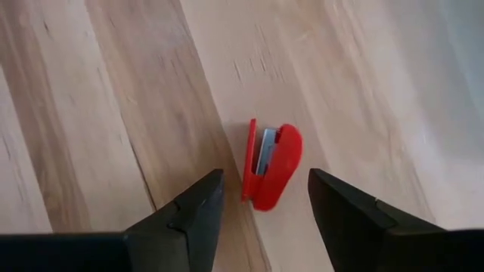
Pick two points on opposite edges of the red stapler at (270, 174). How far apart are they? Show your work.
True span ≈ 3.4 cm
Opposite edges: (265, 210), (277, 129)
Span in the image = √((277 − 265)² + (210 − 129)²) = 82 px
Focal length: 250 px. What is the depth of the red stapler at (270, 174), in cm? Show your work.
Depth = focal length × true span / span in the image = 250 × 3.4 / 82 = 10.4 cm
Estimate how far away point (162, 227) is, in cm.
6.0
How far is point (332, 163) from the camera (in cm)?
11.8
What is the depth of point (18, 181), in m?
0.107
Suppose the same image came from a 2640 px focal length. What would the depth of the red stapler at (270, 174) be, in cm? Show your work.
Depth = focal length × true span / span in the image = 2640 × 3.4 / 82 = 109.5 cm
